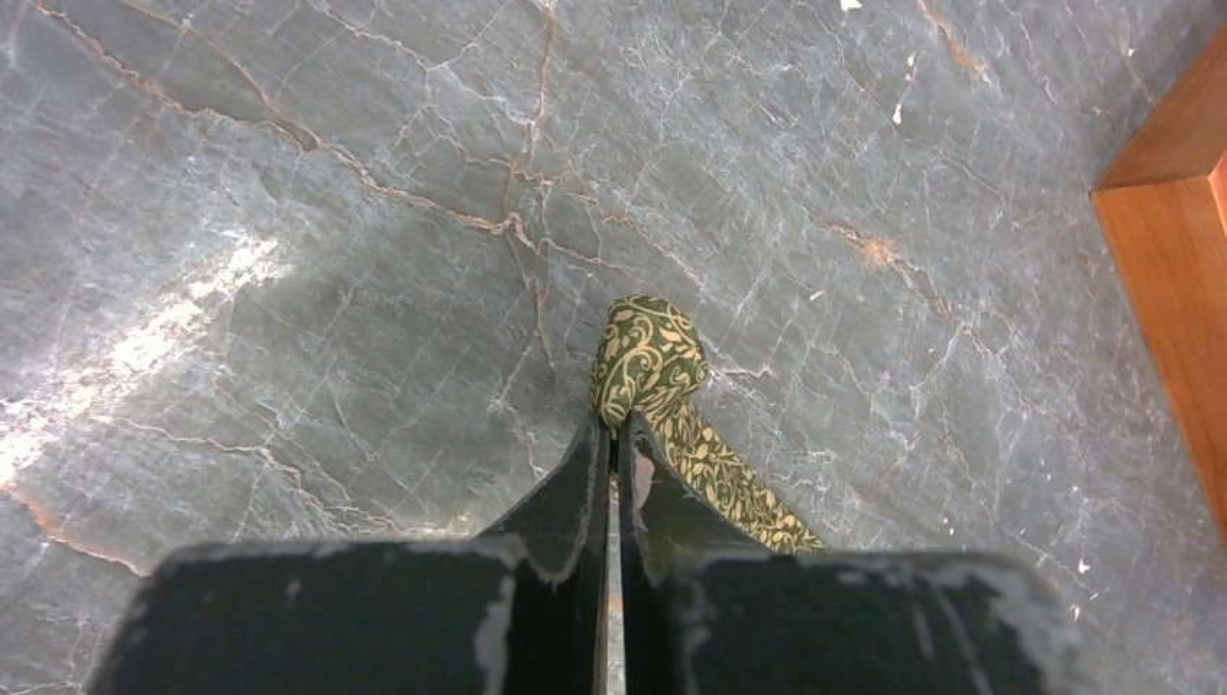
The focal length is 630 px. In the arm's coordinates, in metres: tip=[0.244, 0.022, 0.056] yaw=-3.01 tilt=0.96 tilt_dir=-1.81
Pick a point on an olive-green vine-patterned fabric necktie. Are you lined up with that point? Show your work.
Olive-green vine-patterned fabric necktie: at (650, 369)
Spot straight below the gripper: (544, 408)
Error right in the image ≈ 0.007 m
Error up in the image ≈ 0.014 m
Image right, in the arm's axes = (cos(yaw), sin(yaw)) = (cos(-3.01), sin(-3.01)) = (-0.991, -0.131)
Image up, in the arm's axes = (-sin(yaw), cos(yaw)) = (0.131, -0.991)
Move = error right * image right + error up * image up = 0.007 * (-0.991, -0.131) + 0.014 * (0.131, -0.991) = (-0.005, -0.015) m
Goal = tip + move = (0.244, 0.022) + (-0.005, -0.015) = (0.239, 0.007) m
Length of the move = sqrt((-0.005)^2 + (-0.015)^2) = 0.016 m
Lined up (within 0.02 m)? 0.016 < 0.02, so yes
